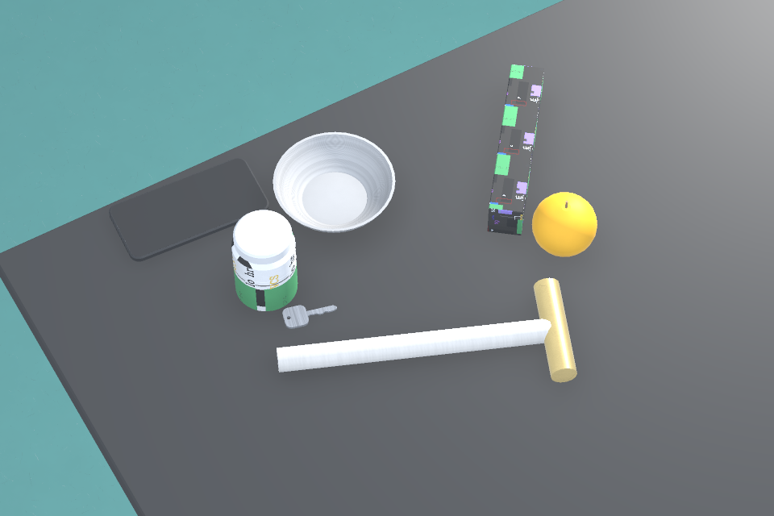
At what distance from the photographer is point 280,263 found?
2456 millimetres

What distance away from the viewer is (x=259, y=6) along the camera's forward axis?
3.899m

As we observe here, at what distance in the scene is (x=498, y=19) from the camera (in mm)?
3882

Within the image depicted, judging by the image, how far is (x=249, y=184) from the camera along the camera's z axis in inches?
102.51

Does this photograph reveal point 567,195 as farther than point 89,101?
No

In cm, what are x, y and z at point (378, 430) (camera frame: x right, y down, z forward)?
(-0.8, 17.2, 244.4)

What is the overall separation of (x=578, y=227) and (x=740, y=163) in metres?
0.227

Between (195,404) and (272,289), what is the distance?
0.141 meters

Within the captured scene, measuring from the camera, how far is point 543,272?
254.9cm

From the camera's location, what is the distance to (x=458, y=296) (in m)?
2.533

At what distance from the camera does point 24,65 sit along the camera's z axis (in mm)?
3832

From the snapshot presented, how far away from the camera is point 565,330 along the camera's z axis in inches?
97.72

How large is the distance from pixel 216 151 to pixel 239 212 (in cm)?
116.5

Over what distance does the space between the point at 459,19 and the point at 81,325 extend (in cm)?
150.3

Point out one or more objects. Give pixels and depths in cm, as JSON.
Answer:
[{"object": "jar", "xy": [264, 260], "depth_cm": 244.4}, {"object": "bowl", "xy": [334, 181], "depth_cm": 261.1}]

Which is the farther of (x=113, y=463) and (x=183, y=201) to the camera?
(x=183, y=201)

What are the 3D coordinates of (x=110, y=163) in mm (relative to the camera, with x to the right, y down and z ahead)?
(-422, -145, 3725)

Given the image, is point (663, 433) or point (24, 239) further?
point (24, 239)
